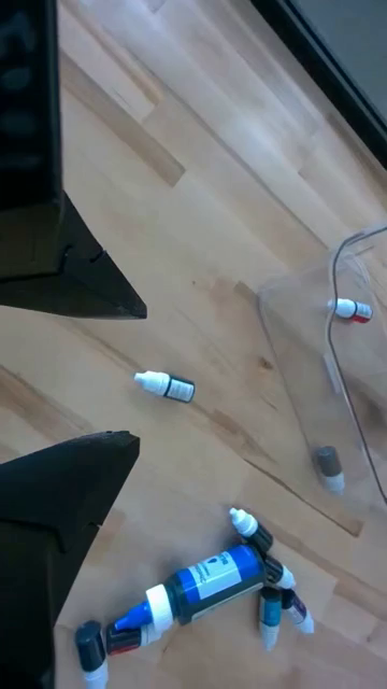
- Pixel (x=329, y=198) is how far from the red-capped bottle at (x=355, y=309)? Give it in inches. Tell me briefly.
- Roughly 4.8 in.
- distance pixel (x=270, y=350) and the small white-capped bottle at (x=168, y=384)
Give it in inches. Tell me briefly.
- They're about 4.4 in apart.
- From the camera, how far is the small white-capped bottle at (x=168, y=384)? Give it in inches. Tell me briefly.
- It's about 10.7 in away.
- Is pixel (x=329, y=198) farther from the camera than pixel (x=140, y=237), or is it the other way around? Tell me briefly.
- Pixel (x=329, y=198), by depth.
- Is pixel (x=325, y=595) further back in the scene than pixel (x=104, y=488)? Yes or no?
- yes
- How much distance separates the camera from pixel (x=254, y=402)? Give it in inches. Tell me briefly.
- 12.6 in from the camera.
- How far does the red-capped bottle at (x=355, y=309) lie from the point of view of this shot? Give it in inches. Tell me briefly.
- Roughly 13.5 in.
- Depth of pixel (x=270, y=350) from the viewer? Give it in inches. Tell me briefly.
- Roughly 13.0 in.
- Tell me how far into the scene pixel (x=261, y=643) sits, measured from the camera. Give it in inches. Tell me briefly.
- Its depth is about 12.5 in.
